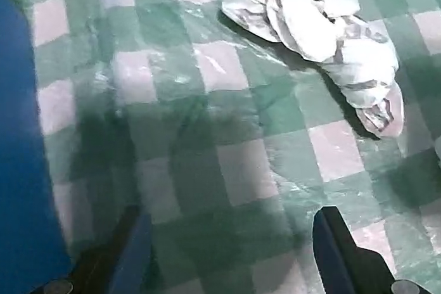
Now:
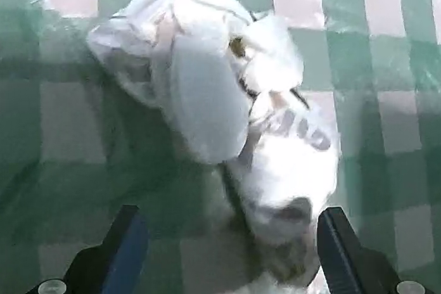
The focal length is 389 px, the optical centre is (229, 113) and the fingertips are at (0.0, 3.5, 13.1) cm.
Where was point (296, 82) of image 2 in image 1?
[356, 9]
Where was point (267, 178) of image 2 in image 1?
[354, 66]
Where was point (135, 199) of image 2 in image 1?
[273, 105]
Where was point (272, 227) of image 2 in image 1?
[363, 97]
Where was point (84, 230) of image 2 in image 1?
[245, 131]
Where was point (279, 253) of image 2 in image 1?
[371, 111]
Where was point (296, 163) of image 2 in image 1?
[369, 53]
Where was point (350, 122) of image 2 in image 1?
[399, 38]
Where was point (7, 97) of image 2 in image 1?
[173, 57]
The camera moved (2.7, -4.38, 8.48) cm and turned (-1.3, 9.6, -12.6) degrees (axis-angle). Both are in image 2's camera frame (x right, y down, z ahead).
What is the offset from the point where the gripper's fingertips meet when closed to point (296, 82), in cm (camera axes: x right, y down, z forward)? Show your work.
Same point in image 1: (356, 9)
Lens distortion: too large to triangulate
Depth ≈ 15.6 cm
Right of the camera = (x − centre x) × depth / focal length = (296 − 229) × 15.6 / 389 = 2.7 cm
Down from the camera = (y − centre y) × depth / focal length = (82 − 113) × 15.6 / 389 = -1.2 cm
From the fingertips = (right, down, depth) − fingertips = (2.7, -1.2, 15.6) − (0.0, 3.5, 13.1) = (2.7, -4.7, 2.5) cm
Is that point where the fingertips would close? no
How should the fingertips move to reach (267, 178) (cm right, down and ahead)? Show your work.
Same point in image 1: (354, 66)
Lens distortion: small
Without the rotation = (354, 66) rotated by (1.3, -9.6, 12.6) degrees = (294, 80)
Parallax in y = 80 − 178 = -98 px
Pixels from centre = 80 − 113 = -33 px
Depth = (focal length × move down − pixels from centre × move ahead) / parallax = (389 × (-4.38) − (-33) × 8.48) / (-98) = (-1703.82 − (-279.84)) / (-98) = -1423.98 / (-98) = 14.5 cm
Right of the camera = (x − centre x) × depth / focal length = (267 − 229) × 14.5 / 389 = 1.4 cm
Down from the camera = (y − centre y) × depth / focal length = (178 − 113) × 14.5 / 389 = 2.4 cm
From the fingertips = (right, down, depth) − fingertips = (1.4, 2.4, 14.5) − (0.0, 3.5, 13.1) = (1.4, -1.1, 1.4) cm
Is that point where the fingertips would close? no
